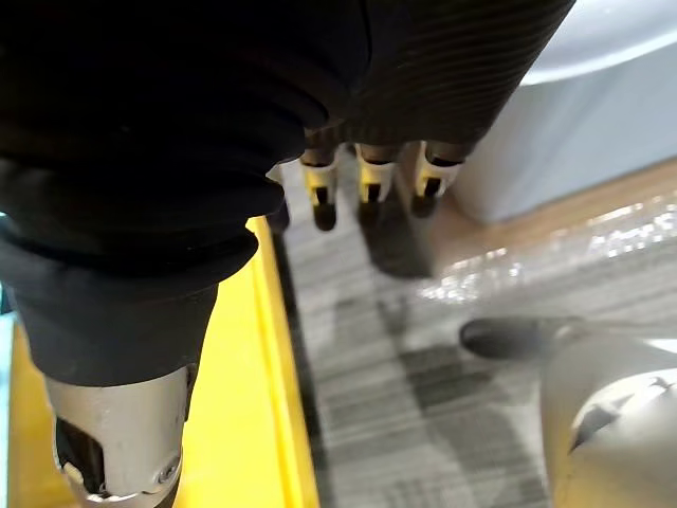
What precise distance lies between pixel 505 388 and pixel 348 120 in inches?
21.86

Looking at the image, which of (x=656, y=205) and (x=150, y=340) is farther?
(x=656, y=205)

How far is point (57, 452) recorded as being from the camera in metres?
0.062

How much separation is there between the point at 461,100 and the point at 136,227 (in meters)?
0.079

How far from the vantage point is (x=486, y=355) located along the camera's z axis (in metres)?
0.528

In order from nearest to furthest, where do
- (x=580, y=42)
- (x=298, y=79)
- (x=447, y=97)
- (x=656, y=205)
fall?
(x=298, y=79) < (x=447, y=97) < (x=580, y=42) < (x=656, y=205)

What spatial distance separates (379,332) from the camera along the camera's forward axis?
1.907 feet

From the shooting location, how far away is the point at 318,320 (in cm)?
61.7

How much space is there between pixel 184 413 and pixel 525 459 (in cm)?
59.2

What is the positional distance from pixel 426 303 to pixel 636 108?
387 mm

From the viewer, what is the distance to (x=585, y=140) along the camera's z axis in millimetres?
269

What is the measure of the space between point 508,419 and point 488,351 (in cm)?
10.5

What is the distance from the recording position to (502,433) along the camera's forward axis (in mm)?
502

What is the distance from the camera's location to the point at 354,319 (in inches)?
23.58

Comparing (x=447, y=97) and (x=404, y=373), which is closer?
(x=447, y=97)

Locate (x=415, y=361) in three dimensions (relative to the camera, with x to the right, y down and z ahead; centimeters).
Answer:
(14.7, 16.4, 55.6)

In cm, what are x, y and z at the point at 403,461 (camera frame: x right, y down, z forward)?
(12.1, 32.4, 53.1)

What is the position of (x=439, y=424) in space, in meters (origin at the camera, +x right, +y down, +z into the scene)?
(0.179, 0.261, 0.528)

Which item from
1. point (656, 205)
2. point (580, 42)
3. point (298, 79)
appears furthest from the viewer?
point (656, 205)

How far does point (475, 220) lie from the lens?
1.349ft

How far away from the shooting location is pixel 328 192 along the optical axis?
15.8 centimetres

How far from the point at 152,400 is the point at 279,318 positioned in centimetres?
40.6
